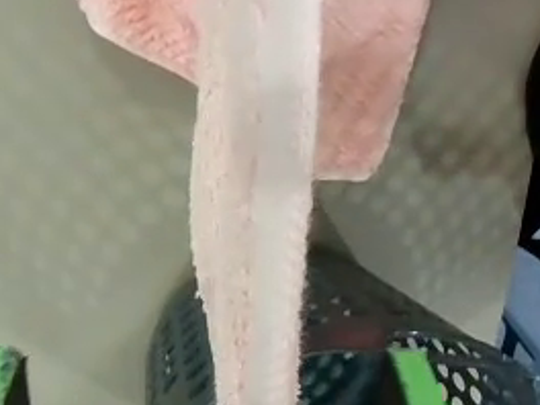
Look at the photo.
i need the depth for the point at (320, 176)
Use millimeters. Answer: 536 mm
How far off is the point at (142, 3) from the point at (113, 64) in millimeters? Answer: 50 mm
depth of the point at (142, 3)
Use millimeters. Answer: 445 mm
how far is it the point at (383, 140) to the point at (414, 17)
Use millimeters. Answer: 92 mm
